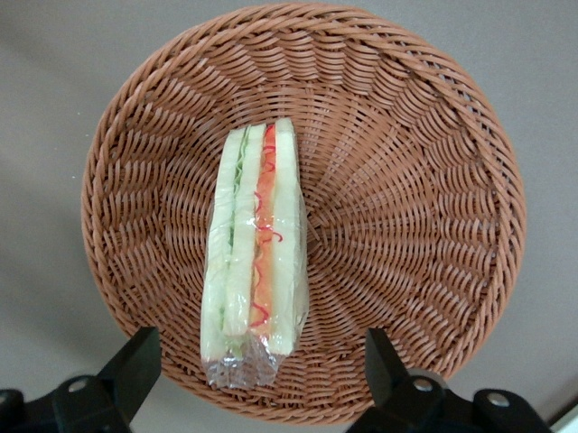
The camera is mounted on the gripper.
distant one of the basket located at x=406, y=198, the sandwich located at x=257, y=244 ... the basket
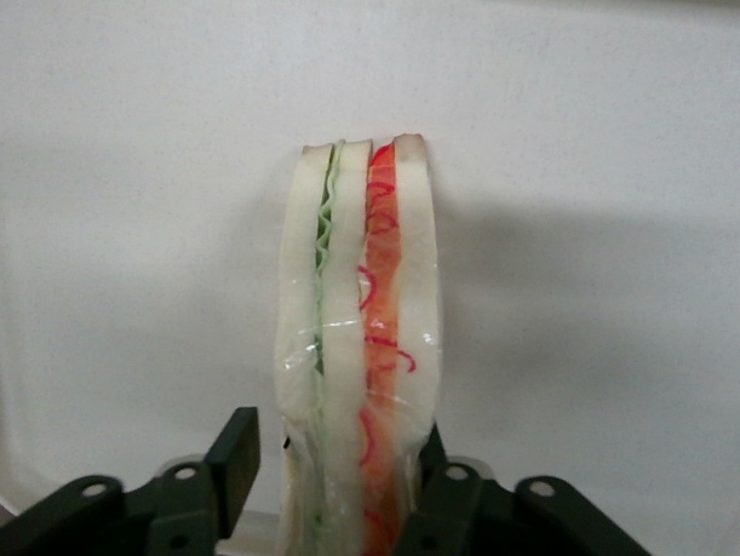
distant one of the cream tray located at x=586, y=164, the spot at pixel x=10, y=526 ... the cream tray located at x=586, y=164
